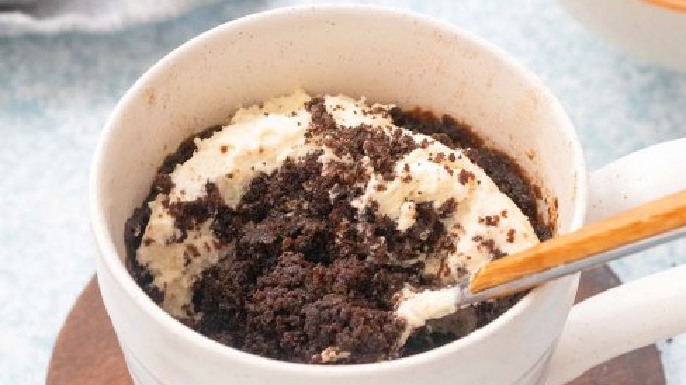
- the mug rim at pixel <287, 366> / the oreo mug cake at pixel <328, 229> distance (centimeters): 5.3
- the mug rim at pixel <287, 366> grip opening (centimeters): 9.1
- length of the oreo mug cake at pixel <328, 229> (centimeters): 8.3
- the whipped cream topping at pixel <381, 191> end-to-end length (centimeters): 7.6
